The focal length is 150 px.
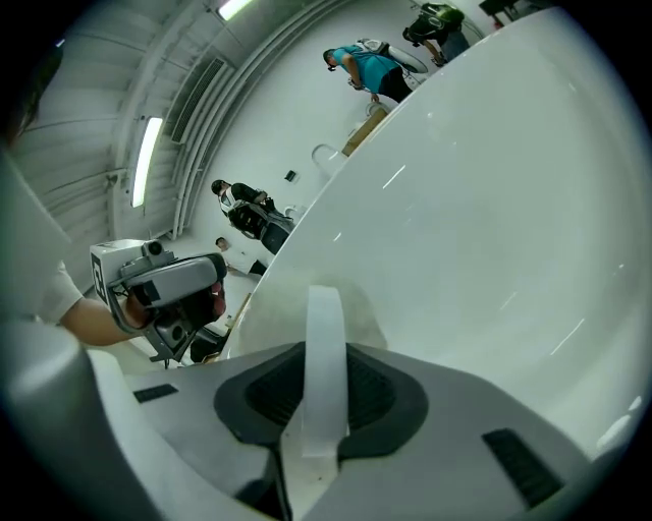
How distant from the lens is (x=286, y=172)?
6.694 feet

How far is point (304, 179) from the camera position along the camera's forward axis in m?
2.083

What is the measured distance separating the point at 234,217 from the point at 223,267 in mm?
1533

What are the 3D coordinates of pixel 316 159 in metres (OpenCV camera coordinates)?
(-0.140, -1.459, 1.838)

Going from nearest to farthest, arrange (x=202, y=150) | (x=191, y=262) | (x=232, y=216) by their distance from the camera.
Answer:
1. (x=191, y=262)
2. (x=232, y=216)
3. (x=202, y=150)

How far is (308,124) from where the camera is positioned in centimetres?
169.3

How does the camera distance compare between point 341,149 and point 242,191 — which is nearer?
point 242,191

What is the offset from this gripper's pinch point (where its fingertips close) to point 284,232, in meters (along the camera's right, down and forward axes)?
(-0.397, -0.383, 1.333)

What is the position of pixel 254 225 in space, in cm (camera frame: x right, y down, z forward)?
(-73.1, -41.8, 144.4)

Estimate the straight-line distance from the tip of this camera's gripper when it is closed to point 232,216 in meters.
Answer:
1.615

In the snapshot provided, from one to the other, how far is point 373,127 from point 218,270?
185.8 centimetres

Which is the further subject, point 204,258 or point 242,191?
point 242,191

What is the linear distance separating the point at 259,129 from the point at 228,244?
2.130 meters

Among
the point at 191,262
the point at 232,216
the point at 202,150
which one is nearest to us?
the point at 191,262

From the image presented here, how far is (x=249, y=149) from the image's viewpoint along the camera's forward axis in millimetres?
1862

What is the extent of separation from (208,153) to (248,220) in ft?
6.030

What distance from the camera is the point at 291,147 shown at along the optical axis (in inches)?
73.08

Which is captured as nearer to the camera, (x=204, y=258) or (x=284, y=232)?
(x=204, y=258)

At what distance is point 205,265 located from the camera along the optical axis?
11.0 cm

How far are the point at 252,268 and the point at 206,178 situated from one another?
191.2 cm

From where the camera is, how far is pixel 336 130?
1722mm

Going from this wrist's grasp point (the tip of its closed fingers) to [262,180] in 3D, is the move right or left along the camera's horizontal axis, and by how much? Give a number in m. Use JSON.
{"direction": "left", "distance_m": 0.990}

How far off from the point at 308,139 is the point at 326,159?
1.407 feet

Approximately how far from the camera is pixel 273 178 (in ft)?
6.867

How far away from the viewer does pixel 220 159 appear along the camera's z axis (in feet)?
6.293

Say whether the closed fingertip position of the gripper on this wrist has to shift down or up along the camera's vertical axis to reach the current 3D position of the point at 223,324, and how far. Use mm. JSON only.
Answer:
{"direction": "down", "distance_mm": 871}

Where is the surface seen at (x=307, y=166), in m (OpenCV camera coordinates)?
(-0.281, -1.452, 1.987)
